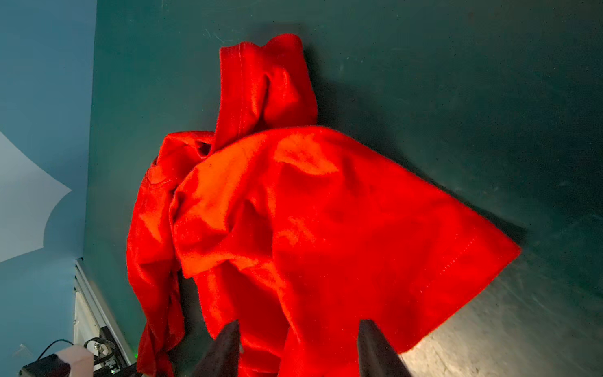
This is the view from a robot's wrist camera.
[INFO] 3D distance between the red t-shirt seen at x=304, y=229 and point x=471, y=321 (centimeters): 9.7
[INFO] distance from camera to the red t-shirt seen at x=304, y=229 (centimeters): 16.6
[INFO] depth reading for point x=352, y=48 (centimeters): 17.7
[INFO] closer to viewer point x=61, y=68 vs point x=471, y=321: point x=471, y=321
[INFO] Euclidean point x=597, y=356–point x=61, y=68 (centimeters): 73.0
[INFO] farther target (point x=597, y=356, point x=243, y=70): point x=243, y=70
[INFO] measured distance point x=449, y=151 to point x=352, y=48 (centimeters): 8.6
